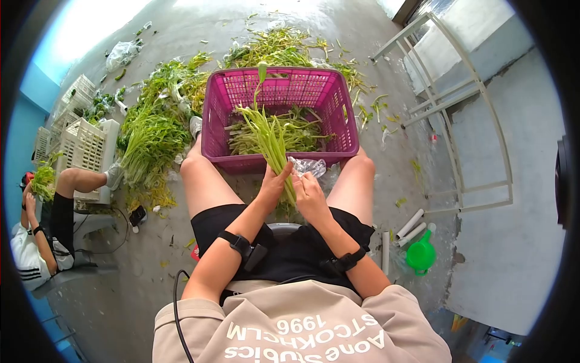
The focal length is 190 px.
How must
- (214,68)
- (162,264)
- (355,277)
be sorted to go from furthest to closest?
(214,68), (162,264), (355,277)

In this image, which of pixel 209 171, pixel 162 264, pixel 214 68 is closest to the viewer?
pixel 209 171

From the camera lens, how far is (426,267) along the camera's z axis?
910 millimetres

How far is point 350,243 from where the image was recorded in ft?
1.262

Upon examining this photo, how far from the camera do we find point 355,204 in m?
0.517

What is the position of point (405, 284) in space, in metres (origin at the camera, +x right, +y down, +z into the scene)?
(0.847, 0.731, 0.987)

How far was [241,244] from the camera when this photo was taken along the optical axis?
1.267ft

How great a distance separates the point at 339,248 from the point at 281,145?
1.000 feet

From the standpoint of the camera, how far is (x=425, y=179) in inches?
44.80

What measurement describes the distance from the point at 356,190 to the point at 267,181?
0.905ft

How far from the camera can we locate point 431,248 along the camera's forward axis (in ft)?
2.951

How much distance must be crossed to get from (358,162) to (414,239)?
886 mm

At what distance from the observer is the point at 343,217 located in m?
0.505

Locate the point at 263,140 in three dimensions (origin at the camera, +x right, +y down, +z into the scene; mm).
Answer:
(-67, -112, 491)

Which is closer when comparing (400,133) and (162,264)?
(162,264)

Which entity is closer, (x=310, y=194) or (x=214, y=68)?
(x=310, y=194)

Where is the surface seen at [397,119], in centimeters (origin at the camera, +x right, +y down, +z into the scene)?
(85.0, -49.3, 120.3)

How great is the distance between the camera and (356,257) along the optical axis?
37.2 centimetres

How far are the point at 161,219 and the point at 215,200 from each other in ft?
2.424

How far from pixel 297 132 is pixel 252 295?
28.63 inches

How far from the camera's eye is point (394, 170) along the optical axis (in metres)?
1.116

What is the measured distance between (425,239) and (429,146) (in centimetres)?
76.4

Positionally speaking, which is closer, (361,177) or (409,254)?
(361,177)
